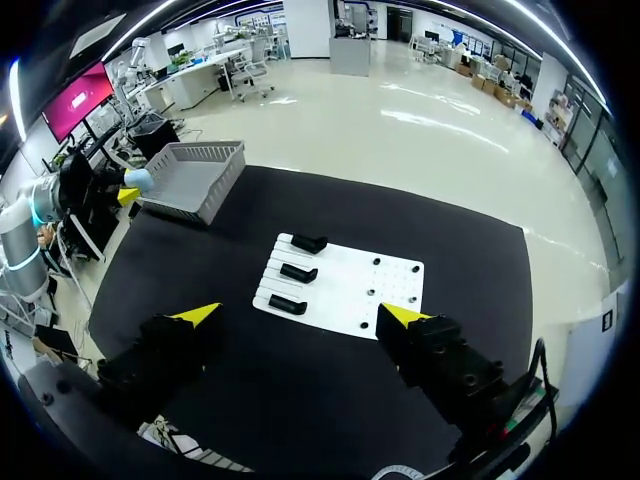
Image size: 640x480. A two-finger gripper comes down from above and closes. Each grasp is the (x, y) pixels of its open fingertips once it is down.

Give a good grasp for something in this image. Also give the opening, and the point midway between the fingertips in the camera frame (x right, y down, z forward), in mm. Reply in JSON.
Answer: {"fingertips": [[306, 265], [312, 232]], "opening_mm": 69, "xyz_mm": [3, 28, 399]}

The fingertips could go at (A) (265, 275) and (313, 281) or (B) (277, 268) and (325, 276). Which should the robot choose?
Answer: B

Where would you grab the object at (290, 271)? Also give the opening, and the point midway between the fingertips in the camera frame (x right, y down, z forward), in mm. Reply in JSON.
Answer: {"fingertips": [[296, 287], [303, 266]], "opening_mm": 42, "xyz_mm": [-14, 77, 370]}

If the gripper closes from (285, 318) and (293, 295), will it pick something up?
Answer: Yes

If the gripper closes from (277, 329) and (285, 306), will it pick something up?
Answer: No

